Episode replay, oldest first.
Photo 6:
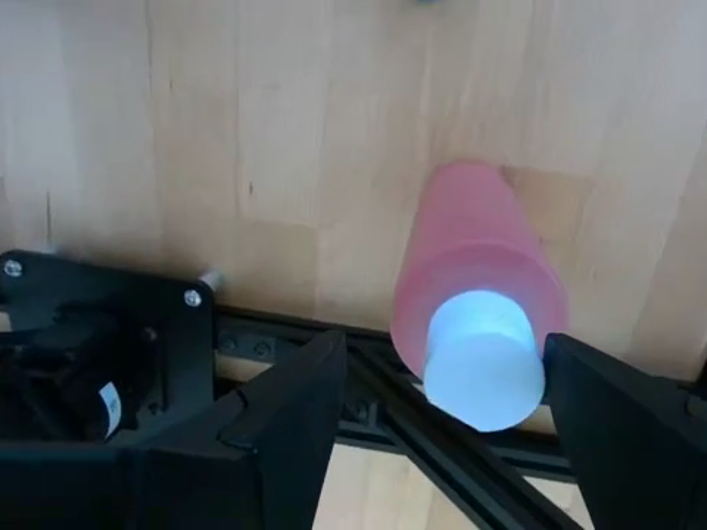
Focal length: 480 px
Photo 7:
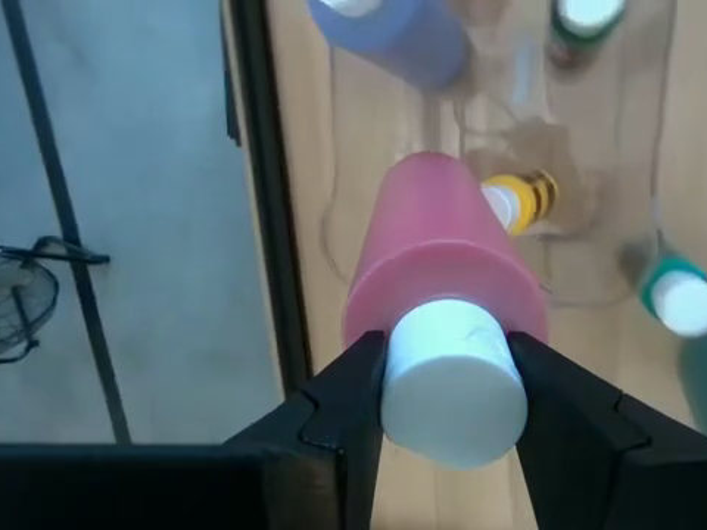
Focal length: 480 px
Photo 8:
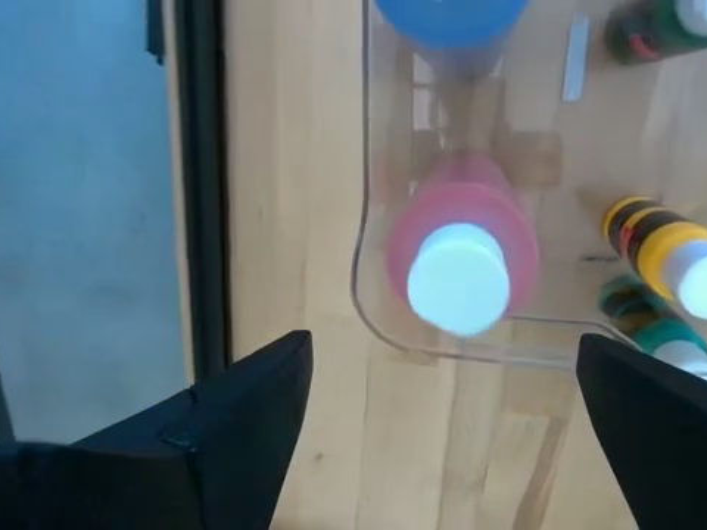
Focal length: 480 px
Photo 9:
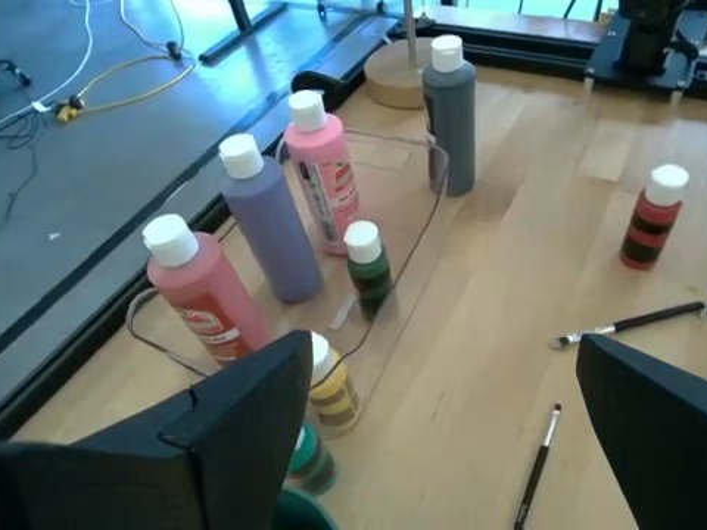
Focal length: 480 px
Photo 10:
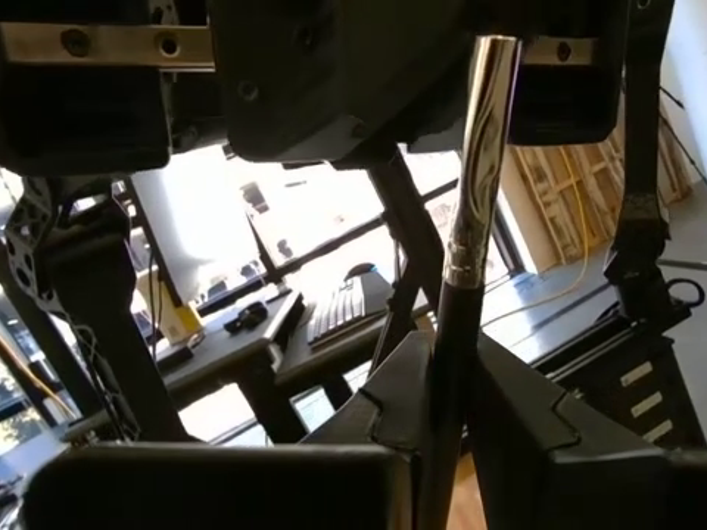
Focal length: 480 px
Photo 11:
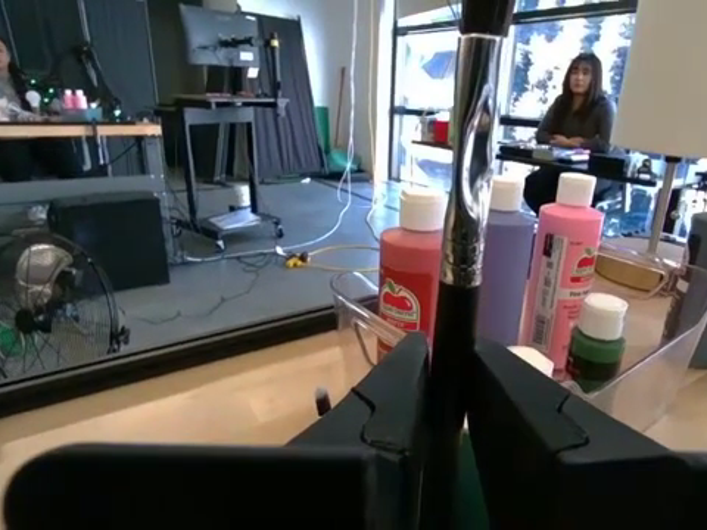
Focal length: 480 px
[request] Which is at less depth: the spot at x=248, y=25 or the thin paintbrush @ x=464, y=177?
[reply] The thin paintbrush @ x=464, y=177.
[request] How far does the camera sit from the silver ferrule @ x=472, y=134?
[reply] 3.1 inches.
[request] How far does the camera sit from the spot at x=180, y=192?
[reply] 151.5 inches.
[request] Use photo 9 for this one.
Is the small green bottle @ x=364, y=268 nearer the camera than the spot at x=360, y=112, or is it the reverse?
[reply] The small green bottle @ x=364, y=268.
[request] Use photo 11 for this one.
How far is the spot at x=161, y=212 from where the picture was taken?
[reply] 103.2 inches.
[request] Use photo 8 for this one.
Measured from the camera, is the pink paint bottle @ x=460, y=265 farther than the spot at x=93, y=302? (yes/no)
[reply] No.
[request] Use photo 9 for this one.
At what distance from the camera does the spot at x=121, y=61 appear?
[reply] 114.8 inches.
